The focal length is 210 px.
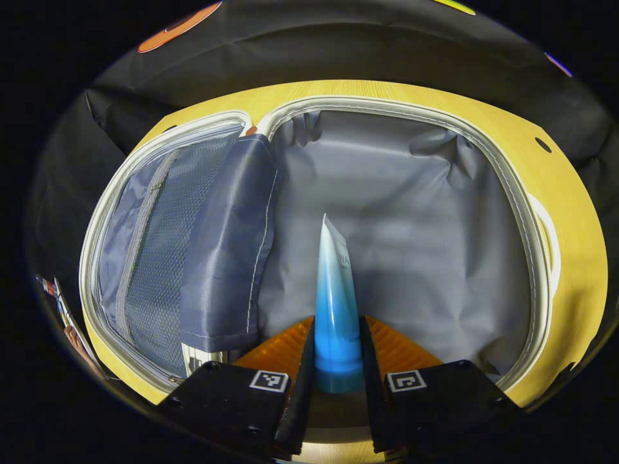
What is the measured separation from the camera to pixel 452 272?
127mm

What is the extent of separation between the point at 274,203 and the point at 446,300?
0.502 ft

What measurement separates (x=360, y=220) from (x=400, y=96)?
29.9cm

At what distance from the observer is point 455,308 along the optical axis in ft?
0.37

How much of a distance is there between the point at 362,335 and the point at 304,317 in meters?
0.04

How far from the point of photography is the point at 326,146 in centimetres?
19.5

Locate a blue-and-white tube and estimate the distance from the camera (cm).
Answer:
(335,302), 11.2 cm

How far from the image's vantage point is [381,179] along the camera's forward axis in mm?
172

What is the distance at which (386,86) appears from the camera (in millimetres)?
286

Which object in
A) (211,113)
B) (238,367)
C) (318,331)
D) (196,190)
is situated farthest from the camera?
(211,113)

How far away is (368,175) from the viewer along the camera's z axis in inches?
6.92

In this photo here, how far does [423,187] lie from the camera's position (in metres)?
0.16

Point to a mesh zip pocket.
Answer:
(151, 252)

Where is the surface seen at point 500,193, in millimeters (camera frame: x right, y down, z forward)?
(140, -36, 103)

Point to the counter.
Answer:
(570, 212)

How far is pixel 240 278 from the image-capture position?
11.2cm

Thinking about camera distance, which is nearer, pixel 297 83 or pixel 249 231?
pixel 249 231

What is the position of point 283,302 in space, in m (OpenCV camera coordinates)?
(-0.020, 0.056, 0.137)

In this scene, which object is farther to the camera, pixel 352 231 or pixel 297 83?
pixel 297 83

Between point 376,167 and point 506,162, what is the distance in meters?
0.12
